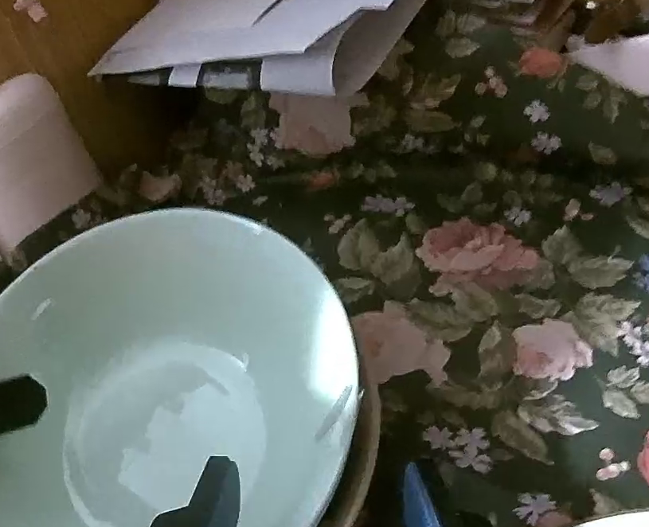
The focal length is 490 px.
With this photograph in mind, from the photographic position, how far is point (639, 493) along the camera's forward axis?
13.7cm

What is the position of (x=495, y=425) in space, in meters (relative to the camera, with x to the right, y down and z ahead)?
(0.066, 0.060, 0.173)

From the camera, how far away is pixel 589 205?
0.248 m

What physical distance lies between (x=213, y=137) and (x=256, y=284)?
0.608 feet

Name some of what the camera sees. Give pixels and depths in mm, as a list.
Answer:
- pale green bowl [173,368]: 179 mm
- floral cloth [611,304]: 199 mm
- pink lidded mug [13,161]: 221 mm

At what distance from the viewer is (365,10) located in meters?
0.183

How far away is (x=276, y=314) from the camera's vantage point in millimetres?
160

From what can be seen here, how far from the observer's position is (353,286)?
240 mm

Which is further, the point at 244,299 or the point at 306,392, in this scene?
the point at 244,299

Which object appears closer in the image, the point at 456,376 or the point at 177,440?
the point at 177,440

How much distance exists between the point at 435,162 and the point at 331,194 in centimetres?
6.4

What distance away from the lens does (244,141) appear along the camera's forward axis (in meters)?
0.311

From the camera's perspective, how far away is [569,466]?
0.504 feet

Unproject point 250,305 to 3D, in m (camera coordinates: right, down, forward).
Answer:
(-0.026, 0.014, 0.168)

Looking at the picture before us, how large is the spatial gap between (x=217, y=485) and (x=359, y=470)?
0.043 metres

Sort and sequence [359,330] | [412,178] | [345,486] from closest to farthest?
[345,486], [359,330], [412,178]

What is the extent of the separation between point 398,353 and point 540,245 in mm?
97

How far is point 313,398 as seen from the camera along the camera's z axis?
0.471 ft
